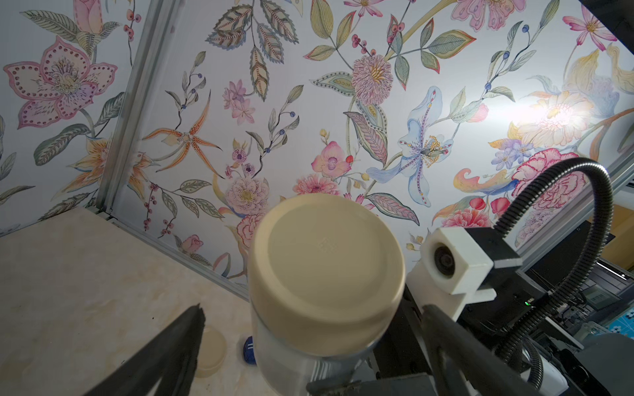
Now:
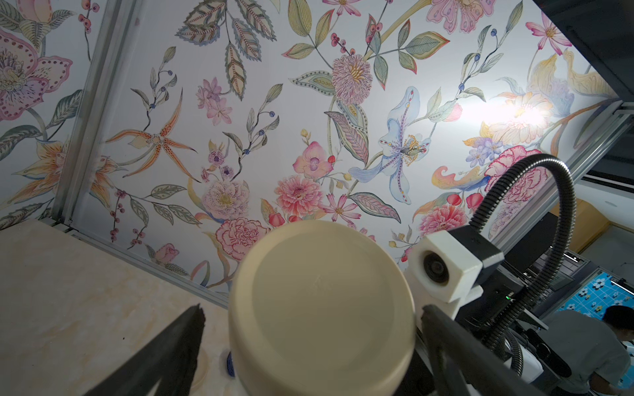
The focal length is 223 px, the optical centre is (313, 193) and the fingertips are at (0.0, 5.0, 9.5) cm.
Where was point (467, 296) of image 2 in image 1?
[475, 294]
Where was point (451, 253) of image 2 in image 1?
[461, 247]
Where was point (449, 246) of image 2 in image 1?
[460, 241]
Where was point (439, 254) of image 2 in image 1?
[449, 246]
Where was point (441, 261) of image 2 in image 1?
[450, 254]
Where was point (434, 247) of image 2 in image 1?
[445, 239]
